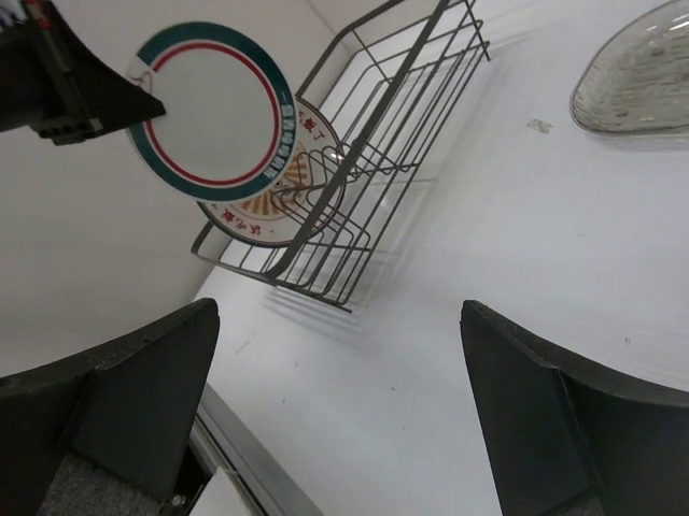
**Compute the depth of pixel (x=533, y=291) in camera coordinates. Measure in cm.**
30.3 cm

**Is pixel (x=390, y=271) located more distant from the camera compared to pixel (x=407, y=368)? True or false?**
true

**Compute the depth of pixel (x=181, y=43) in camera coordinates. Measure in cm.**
40.1 cm

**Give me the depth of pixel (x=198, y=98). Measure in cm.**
42.3 cm

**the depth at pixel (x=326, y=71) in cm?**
89.0 cm

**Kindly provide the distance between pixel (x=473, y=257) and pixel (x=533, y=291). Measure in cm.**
6.9 cm

